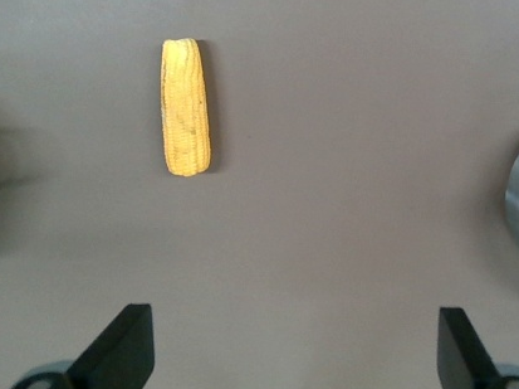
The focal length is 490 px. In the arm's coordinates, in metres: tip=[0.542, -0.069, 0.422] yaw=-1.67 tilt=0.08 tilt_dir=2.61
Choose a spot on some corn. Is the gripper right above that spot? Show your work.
Corn: at (185, 124)
Spot straight below the gripper: (331, 124)
Gap right in the image ≈ -0.164 m
Gap up in the image ≈ 0.008 m
Image right, in the arm's axes = (cos(yaw), sin(yaw)) = (cos(-1.67), sin(-1.67)) = (-0.099, -0.995)
Image up, in the arm's axes = (-sin(yaw), cos(yaw)) = (0.995, -0.099)
Move = gap right × image right + gap up × image up = -0.164 × (-0.099, -0.995) + 0.008 × (0.995, -0.099) = (0.024, 0.162) m
Goal = tip + move = (0.542, -0.069) + (0.024, 0.162) = (0.566, 0.093) m
Length of the move = √(0.024² + 0.162²) = 0.164 m
Lined up (within 0.02 m)? 0.164 ≥ 0.02, so no
